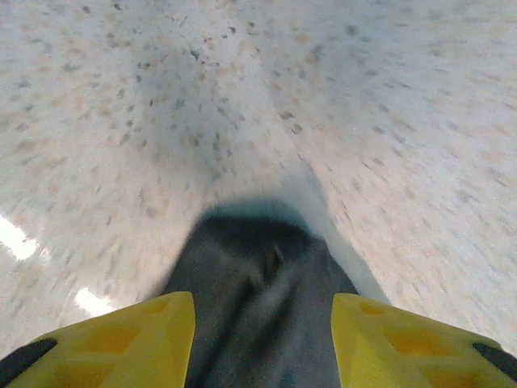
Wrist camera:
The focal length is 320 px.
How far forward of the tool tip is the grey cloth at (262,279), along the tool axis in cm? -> around 3.3 centimetres
